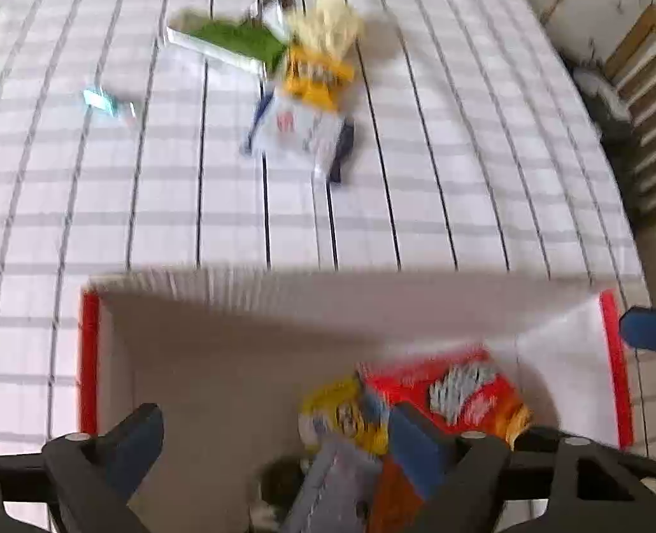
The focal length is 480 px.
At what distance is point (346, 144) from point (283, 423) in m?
0.213

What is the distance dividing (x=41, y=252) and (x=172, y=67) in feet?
0.636

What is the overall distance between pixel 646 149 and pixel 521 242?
0.876 meters

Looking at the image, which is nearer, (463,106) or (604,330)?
(604,330)

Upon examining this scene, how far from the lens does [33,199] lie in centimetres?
29.5

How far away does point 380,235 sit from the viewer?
346mm

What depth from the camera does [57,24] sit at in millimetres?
365

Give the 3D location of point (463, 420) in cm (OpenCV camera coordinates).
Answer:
(7.9, 8.7, 25.7)

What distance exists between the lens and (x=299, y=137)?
1.133 feet

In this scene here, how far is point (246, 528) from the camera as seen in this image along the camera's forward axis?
0.246 m

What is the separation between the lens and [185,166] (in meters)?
0.332

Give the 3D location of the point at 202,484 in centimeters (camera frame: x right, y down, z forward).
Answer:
(-7.1, 12.6, 24.9)

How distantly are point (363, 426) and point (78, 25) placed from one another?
1.408ft

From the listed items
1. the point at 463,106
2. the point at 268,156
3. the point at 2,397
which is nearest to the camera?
the point at 2,397

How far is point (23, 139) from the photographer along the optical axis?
12.25 inches

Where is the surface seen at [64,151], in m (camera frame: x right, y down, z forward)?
(-0.197, -0.091, 0.315)

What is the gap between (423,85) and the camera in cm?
42.1

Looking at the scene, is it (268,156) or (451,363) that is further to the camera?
(268,156)

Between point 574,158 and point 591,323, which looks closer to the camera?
point 591,323

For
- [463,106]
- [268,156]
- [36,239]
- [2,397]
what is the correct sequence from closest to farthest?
1. [2,397]
2. [36,239]
3. [268,156]
4. [463,106]

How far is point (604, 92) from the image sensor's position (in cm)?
93.6

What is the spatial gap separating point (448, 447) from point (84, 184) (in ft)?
1.003

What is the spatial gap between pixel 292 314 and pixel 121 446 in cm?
14.7
